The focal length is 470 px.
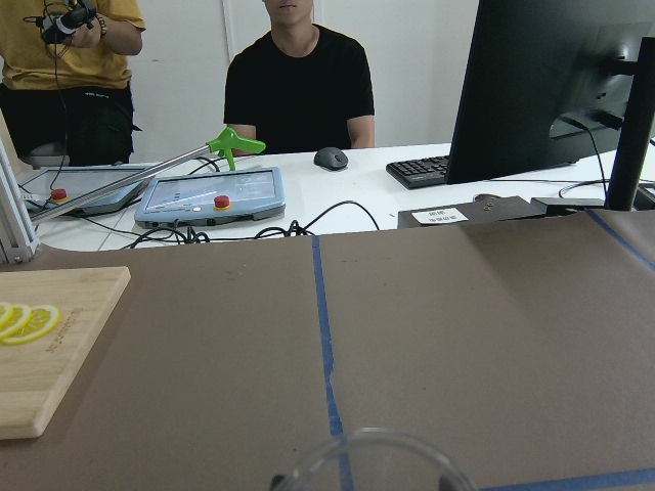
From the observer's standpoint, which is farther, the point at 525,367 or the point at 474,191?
the point at 474,191

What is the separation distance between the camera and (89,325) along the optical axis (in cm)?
47.7

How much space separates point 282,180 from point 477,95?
579mm

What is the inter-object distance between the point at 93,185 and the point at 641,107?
1.059m

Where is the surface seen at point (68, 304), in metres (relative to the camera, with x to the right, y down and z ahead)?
(-0.280, 0.065, 0.509)

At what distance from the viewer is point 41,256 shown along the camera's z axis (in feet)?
2.024

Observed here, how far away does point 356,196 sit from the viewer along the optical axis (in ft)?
3.394

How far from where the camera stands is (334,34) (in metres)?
1.475

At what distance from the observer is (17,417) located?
1.232 feet

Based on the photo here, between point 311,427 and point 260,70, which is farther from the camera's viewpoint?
point 260,70

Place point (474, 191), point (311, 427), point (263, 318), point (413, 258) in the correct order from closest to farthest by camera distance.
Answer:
point (311, 427)
point (263, 318)
point (413, 258)
point (474, 191)

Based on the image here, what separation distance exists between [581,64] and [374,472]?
0.647 metres

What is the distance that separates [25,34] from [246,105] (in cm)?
71.3

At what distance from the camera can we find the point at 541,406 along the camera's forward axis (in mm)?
390

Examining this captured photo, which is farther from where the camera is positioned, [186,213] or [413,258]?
[186,213]

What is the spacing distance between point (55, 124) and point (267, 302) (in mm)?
1374

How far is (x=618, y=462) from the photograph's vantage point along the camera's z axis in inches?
13.47

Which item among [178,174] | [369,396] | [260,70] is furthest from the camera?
[260,70]

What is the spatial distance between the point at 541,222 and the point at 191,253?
1.611ft

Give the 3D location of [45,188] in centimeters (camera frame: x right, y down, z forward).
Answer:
(-63.6, -12.4, 106.0)

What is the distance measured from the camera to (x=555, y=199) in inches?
35.29

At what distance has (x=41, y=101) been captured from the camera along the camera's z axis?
1511 mm

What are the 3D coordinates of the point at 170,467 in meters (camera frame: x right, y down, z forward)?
(-0.118, 0.167, 0.352)
